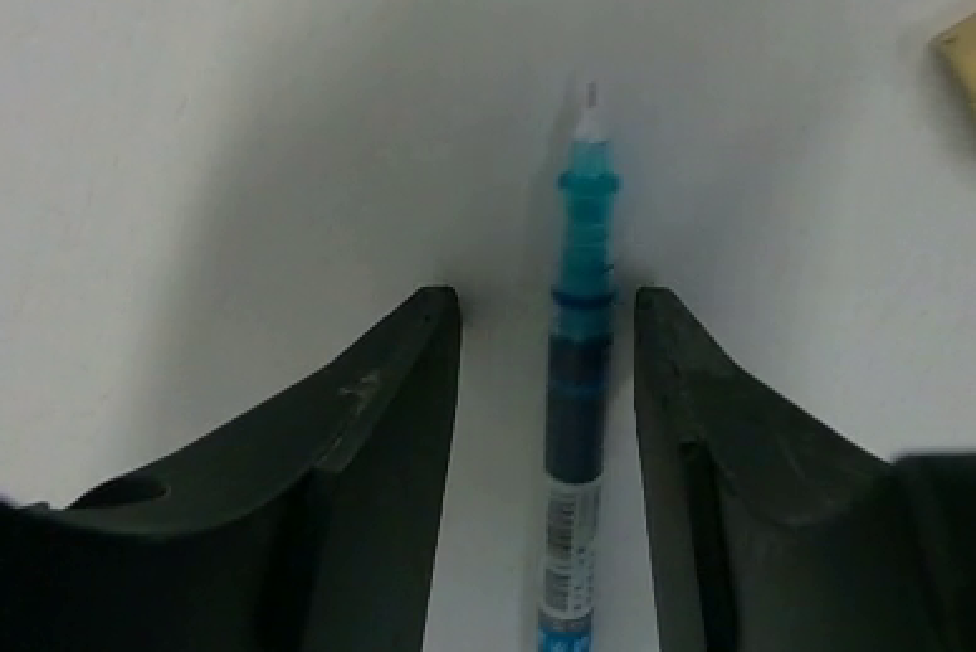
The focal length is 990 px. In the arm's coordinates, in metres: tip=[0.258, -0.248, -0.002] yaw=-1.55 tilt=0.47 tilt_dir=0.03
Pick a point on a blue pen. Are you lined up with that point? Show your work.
Blue pen: at (582, 320)
Spot straight below the gripper: (541, 304)
Gap right in the image: about 0.007 m
Gap up in the image: about 0.001 m
Image right, in the arm's axes = (cos(yaw), sin(yaw)) = (cos(-1.55), sin(-1.55)) = (0.021, -1.000)
Image up, in the arm's axes = (-sin(yaw), cos(yaw)) = (1.000, 0.021)
Move = gap right * image right + gap up * image up = 0.007 * (0.021, -1.000) + 0.001 * (1.000, 0.021) = (0.001, -0.007) m
Goal = tip + move = (0.258, -0.248) + (0.001, -0.007) = (0.259, -0.255) m
Distance to move = sqrt(0.001^2 + (-0.007)^2) = 0.007 m
Lined up (within 0.02 m)? 0.007 < 0.02, so yes
